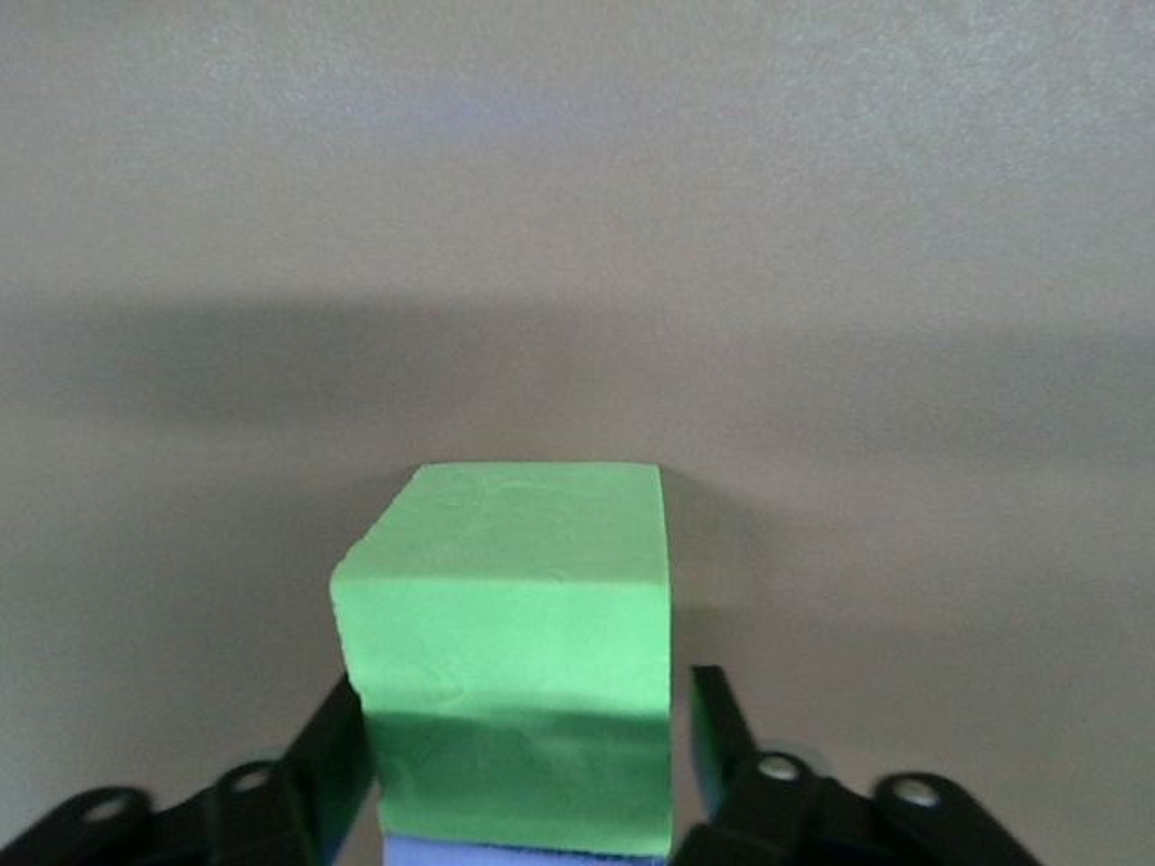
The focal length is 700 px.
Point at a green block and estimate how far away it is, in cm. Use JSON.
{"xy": [508, 652], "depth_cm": 12.6}
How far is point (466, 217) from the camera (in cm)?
16.3
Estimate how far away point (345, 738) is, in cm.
13.0
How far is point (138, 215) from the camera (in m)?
0.167
